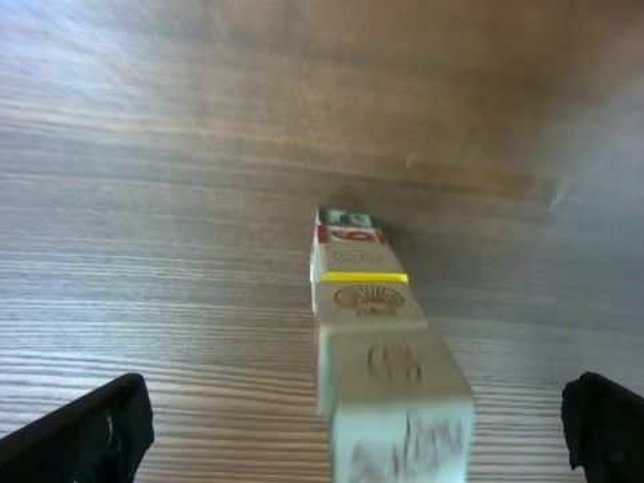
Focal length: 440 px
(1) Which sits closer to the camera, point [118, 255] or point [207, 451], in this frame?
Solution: point [118, 255]
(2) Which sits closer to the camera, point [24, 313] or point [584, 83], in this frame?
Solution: point [584, 83]
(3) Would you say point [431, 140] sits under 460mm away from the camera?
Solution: yes
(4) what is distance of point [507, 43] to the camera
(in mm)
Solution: approximately 206mm
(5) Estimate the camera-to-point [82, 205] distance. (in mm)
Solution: approximately 227mm
